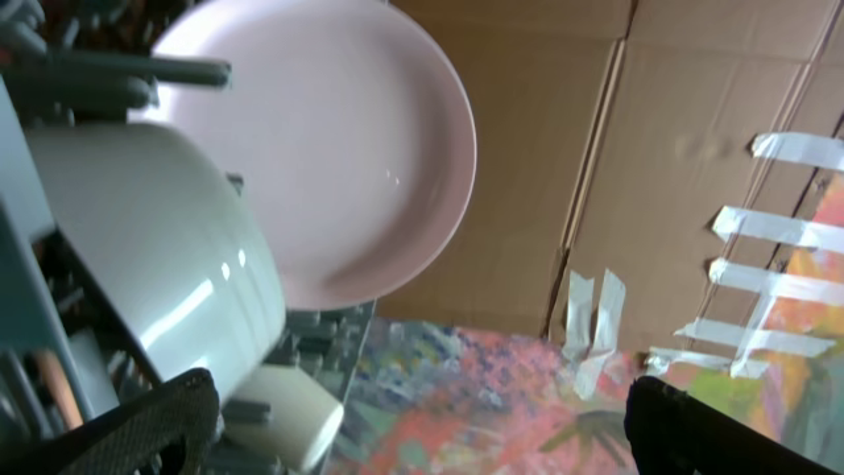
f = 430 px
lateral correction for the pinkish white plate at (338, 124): left
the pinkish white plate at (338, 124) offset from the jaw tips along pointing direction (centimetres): 16.4
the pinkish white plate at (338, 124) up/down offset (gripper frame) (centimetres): 2.6 up
